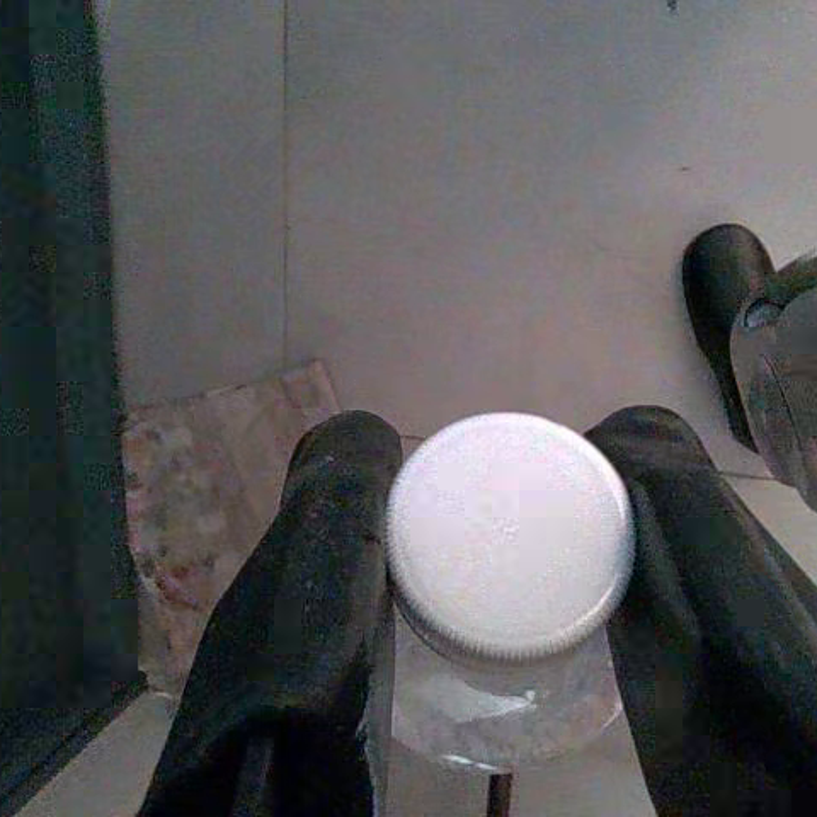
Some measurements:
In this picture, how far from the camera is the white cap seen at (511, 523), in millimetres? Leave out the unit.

75

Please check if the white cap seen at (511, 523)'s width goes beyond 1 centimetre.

Yes

